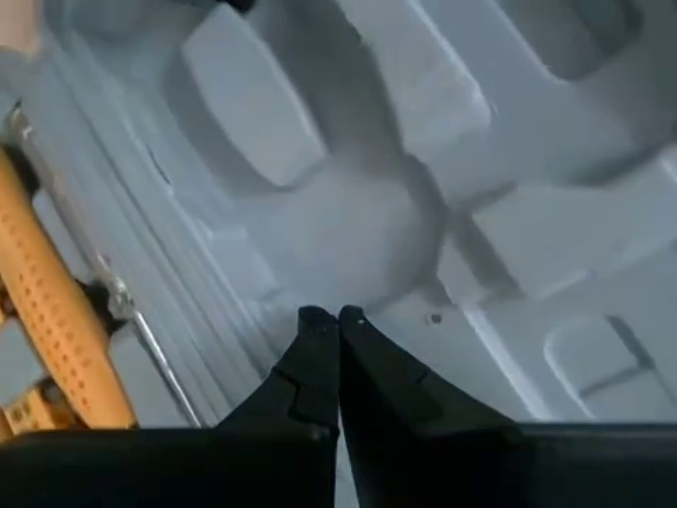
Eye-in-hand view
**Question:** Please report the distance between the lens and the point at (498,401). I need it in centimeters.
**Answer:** Roughly 11.7 centimeters

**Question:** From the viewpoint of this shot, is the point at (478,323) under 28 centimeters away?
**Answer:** Yes

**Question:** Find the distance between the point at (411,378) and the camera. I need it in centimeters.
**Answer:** Roughly 7.1 centimeters

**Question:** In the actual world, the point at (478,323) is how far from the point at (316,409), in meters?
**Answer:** Roughly 0.068 meters

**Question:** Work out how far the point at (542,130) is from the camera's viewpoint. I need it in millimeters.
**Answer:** Roughly 109 millimeters

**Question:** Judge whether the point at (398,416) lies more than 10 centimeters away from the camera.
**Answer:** No

